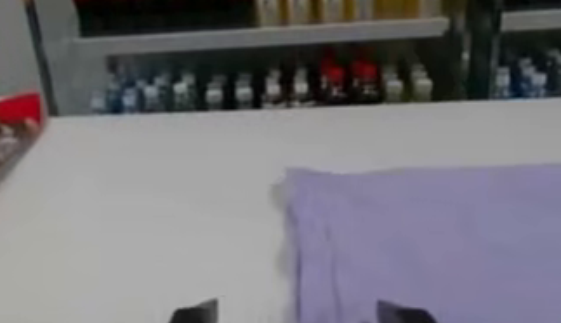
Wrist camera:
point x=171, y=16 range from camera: 1.36 m
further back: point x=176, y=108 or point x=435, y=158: point x=176, y=108
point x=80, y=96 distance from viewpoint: 1.43 m
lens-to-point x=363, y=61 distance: 1.42 m
